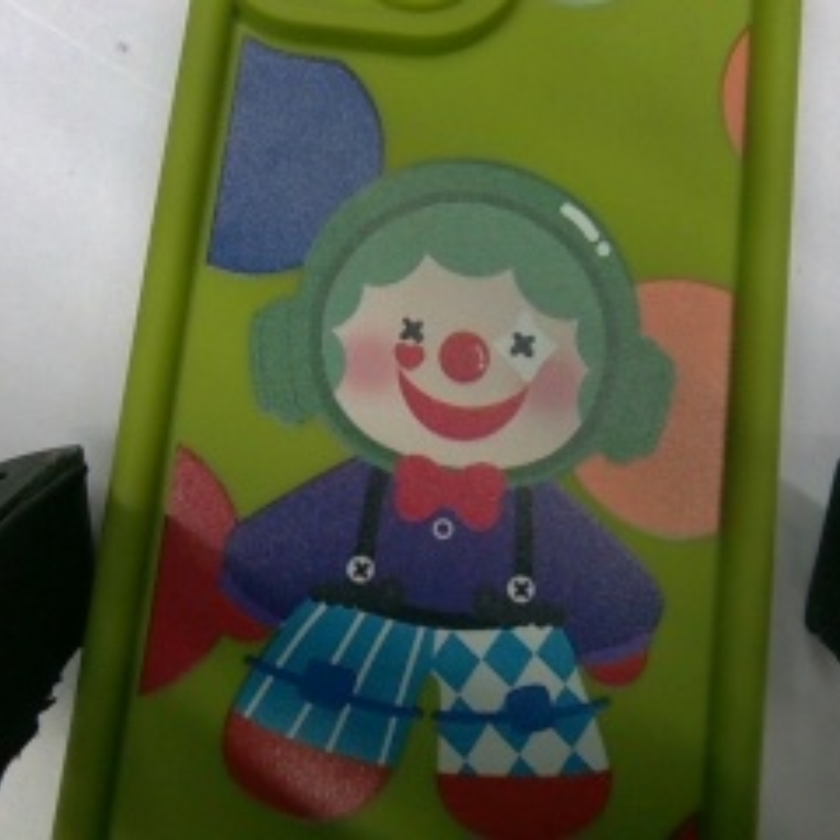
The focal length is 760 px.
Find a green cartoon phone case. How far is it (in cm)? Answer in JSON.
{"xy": [428, 638], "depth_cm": 8.5}
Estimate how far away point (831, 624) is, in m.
0.080
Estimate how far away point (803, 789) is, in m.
0.092
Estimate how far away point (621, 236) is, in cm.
9.1
